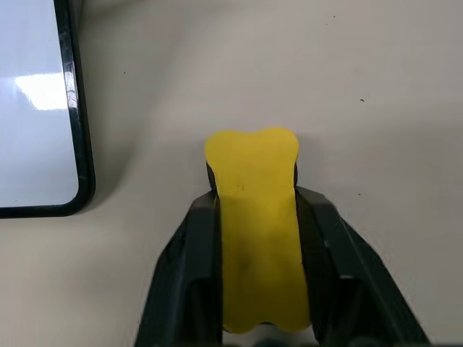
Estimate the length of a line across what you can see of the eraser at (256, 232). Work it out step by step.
Physical size ≈ 5.9 cm
Opposite edges: (251, 132), (262, 322)
Size in pixels = √((262 − 251)² + (322 − 132)²) = 190 px
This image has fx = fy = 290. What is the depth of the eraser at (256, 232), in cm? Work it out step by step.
Distance = focal length × physical size ÷ size in pixels = 290 × 5.9 ÷ 190 = 9.0 cm
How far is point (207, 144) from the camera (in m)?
0.10
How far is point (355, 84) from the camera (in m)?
0.12
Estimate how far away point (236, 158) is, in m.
0.10
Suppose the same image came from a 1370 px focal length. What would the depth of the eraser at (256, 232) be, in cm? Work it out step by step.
Distance = focal length × physical size ÷ size in pixels = 1370 × 5.9 ÷ 190 = 42.5 cm
